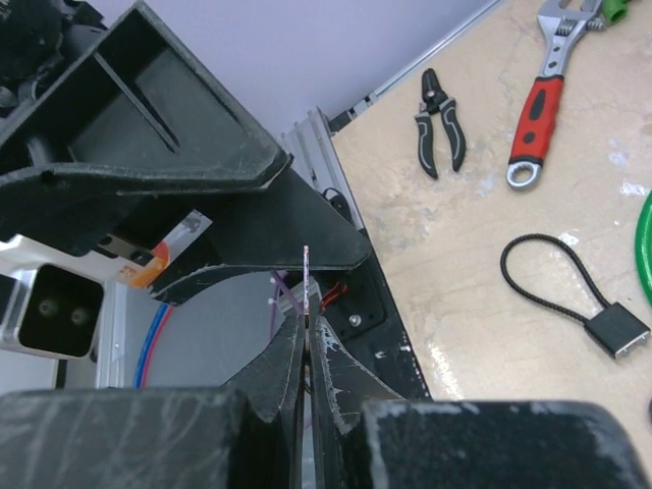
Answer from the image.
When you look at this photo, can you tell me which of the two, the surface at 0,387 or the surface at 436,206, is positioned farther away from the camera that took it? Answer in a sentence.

Of the surface at 0,387 and the surface at 436,206, the one farther from the camera is the surface at 0,387.

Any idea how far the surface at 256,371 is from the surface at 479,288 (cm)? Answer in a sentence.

The distance of the surface at 256,371 from the surface at 479,288 is about 39.4 centimeters.

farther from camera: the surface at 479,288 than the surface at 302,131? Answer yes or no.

No.

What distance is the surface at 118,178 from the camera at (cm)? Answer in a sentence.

The surface at 118,178 has a depth from the camera of 13.6 centimeters.

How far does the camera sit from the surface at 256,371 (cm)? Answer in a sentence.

The surface at 256,371 has a depth from the camera of 9.1 centimeters.

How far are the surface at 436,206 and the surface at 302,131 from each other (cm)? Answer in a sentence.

The 3D distance between the surface at 436,206 and the surface at 302,131 comes to 30.1 centimeters.

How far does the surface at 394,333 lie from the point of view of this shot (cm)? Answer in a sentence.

Looking through the camera, the surface at 394,333 is about 48.1 centimeters away.

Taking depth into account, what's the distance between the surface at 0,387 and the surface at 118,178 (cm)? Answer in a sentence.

The real-world distance between the surface at 0,387 and the surface at 118,178 is approximately 281.4 centimeters.

